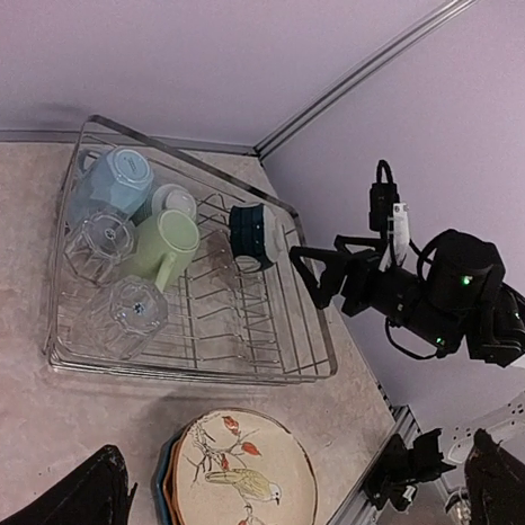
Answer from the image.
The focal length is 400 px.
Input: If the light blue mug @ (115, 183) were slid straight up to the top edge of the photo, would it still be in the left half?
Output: yes
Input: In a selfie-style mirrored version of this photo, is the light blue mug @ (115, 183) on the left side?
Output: no
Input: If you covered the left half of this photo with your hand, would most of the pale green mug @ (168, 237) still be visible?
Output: no
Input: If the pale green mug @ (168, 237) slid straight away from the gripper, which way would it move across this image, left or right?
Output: left
